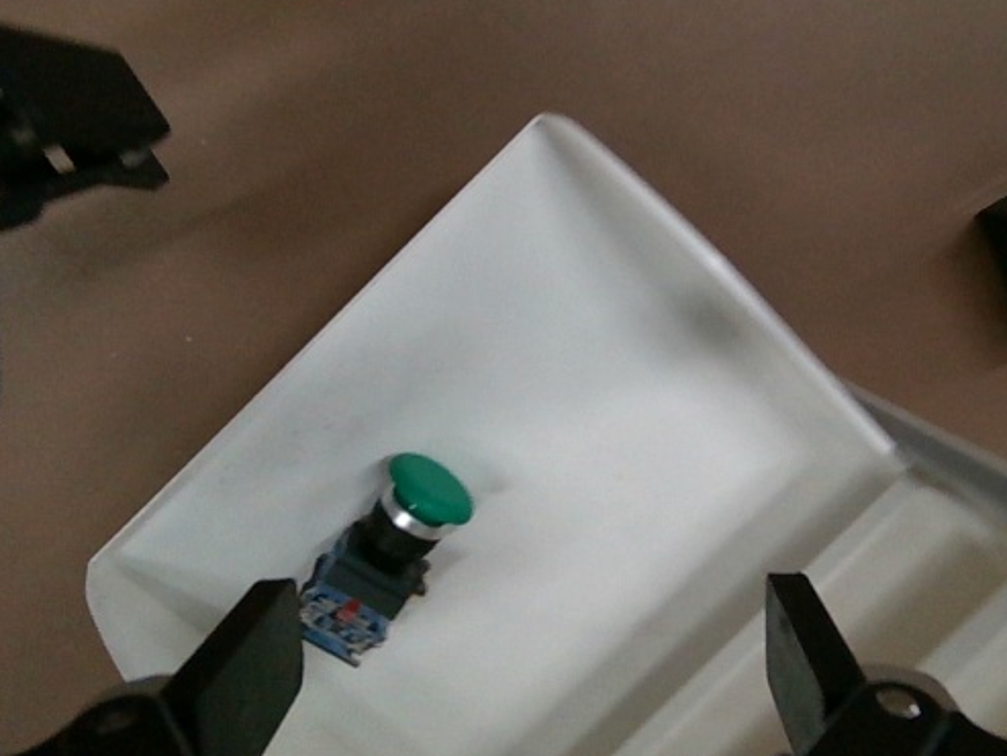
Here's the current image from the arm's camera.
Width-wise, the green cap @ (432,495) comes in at twenty-four millimetres.
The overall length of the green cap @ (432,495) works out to thirty-eight millimetres.
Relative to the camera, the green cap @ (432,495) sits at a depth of three hundred nine millimetres.
